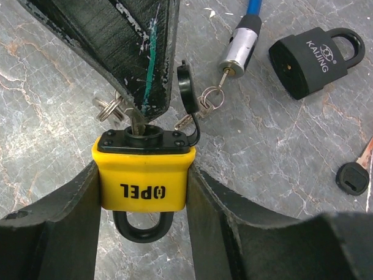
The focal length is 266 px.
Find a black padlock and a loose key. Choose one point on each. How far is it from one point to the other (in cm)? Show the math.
Black padlock: at (311, 56), depth: about 23.1 cm
Loose key: at (352, 177), depth: about 23.6 cm
Offset in the image plane: about 11.4 cm
Depth offset = 23.6 - 23.1 = 0.5 cm
Straight-line distance = sqrt(offset in the image plane^2 + depth offset^2) = sqrt(11.4^2 + 0.5^2) = 11.4 cm
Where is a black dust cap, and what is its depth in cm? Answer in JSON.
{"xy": [184, 81], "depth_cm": 11.7}
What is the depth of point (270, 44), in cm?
26.3
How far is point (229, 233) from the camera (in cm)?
6.5
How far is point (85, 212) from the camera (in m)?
0.10
